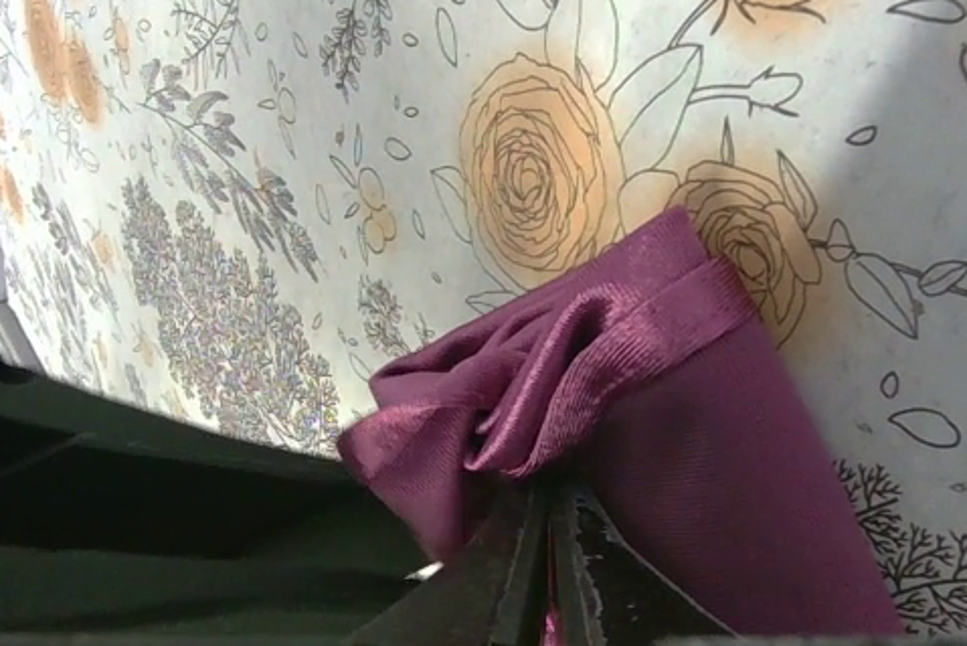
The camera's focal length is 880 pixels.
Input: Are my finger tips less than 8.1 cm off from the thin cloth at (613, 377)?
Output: yes
